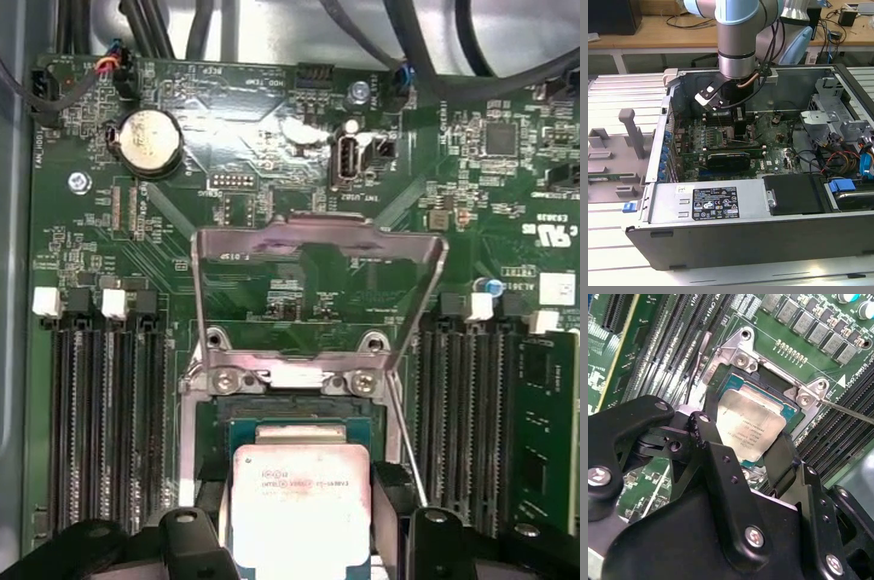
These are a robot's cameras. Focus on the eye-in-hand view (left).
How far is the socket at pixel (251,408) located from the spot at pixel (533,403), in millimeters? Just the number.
92
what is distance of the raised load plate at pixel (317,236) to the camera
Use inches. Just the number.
6.6
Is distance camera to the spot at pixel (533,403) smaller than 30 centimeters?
yes
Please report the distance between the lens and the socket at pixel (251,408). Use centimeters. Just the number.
15.5
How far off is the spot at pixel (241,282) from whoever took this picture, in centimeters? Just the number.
16.5
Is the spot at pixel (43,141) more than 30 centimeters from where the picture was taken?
no
